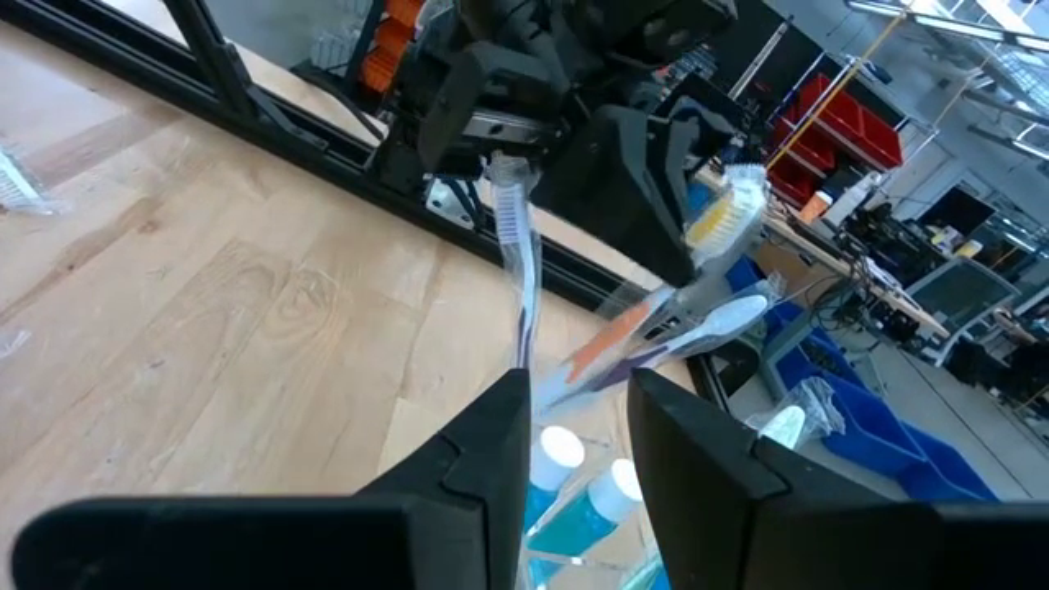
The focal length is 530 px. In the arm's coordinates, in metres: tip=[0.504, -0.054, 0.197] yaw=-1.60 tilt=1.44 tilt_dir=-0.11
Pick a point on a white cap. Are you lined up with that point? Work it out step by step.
White cap: at (559, 453)
Going straight down, the gripper lands: below the image
Error right in the image ≈ 0.057 m
Error up in the image ≈ 0.085 m
Image right, in the arm's axes = (cos(yaw), sin(yaw)) = (cos(-1.60), sin(-1.60)) = (-0.029, -1.000)
Image up, in the arm's axes = (-sin(yaw), cos(yaw)) = (1.000, -0.029)
Move = error right × image right + error up × image up = 0.057 × (-0.029, -1.000) + 0.085 × (1.000, -0.029) = (0.083, -0.059) m
New position = tip + move = (0.504, -0.054) + (0.083, -0.059) = (0.587, -0.113) m
Distance to move = √(0.083² + (-0.059)²) = 0.102 m
Lined up (within 0.02 m)? 0.102 ≥ 0.02, so no
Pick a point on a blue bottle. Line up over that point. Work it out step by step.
Blue bottle: at (599, 508)
Going straight down, the gripper lands: below the image
Error right in the image ≈ 0.091 m
Error up in the image ≈ 0.081 m
Image right, in the arm's axes = (cos(yaw), sin(yaw)) = (cos(-1.60), sin(-1.60)) = (-0.029, -1.000)
Image up, in the arm's axes = (-sin(yaw), cos(yaw)) = (1.000, -0.029)
Move = error right × image right + error up × image up = 0.091 × (-0.029, -1.000) + 0.081 × (1.000, -0.029) = (0.078, -0.093) m
New position = tip + move = (0.504, -0.054) + (0.078, -0.093) = (0.582, -0.147) m
Distance to move = √(0.078² + (-0.093)²) = 0.121 m
Lined up to begin with (within 0.02 m)? 0.121 ≥ 0.02, so no
